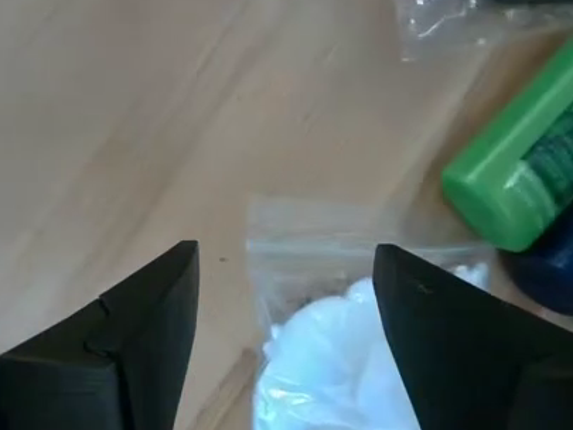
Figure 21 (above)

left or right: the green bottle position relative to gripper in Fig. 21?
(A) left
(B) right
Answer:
B
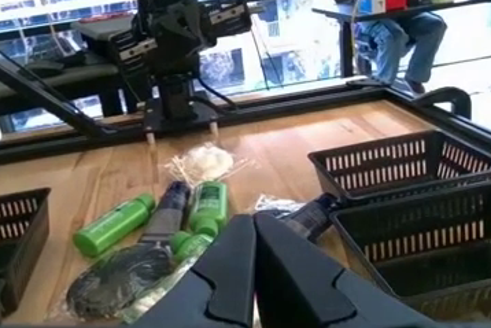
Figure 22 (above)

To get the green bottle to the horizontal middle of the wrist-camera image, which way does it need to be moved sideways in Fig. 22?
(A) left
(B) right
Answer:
B
